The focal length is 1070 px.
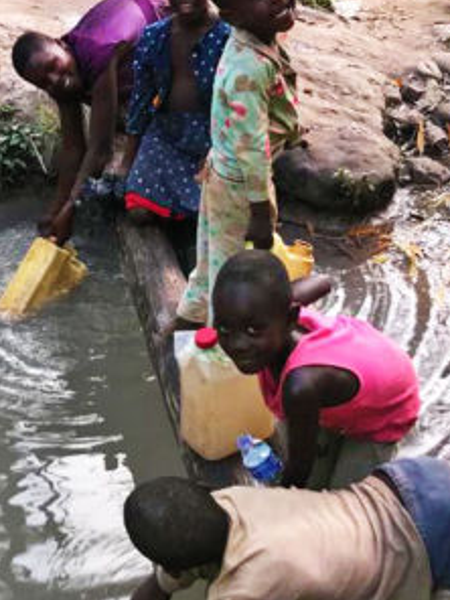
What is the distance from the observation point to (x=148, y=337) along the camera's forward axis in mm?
3858

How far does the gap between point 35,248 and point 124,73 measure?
2.65 ft

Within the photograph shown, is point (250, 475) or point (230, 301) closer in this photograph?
point (230, 301)

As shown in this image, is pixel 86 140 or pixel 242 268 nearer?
pixel 242 268

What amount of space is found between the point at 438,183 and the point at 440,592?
10.6 feet

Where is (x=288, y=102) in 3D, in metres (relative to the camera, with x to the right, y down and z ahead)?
(0.19, -0.58, 3.17)

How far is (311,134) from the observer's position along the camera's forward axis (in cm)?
523

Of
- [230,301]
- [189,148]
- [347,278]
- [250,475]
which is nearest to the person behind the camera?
[230,301]

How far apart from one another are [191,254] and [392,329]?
33.2 inches

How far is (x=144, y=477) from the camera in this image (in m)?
3.72

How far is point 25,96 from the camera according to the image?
561 cm

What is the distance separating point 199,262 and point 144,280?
553 millimetres

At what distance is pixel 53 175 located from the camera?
5.46 m

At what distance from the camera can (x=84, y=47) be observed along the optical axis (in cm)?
425

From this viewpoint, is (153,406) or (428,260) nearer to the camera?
(153,406)

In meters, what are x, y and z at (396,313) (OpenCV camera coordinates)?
(0.69, 0.05, 4.44)

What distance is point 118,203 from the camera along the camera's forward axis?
16.7 ft

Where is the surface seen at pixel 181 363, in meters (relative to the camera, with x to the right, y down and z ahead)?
(-0.13, 0.18, 3.10)

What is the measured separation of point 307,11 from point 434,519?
16.3 ft

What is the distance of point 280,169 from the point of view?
202 inches

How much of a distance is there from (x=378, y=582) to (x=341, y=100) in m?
3.64

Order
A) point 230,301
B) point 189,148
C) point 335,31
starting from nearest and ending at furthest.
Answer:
1. point 230,301
2. point 189,148
3. point 335,31

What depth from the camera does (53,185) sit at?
18.0ft
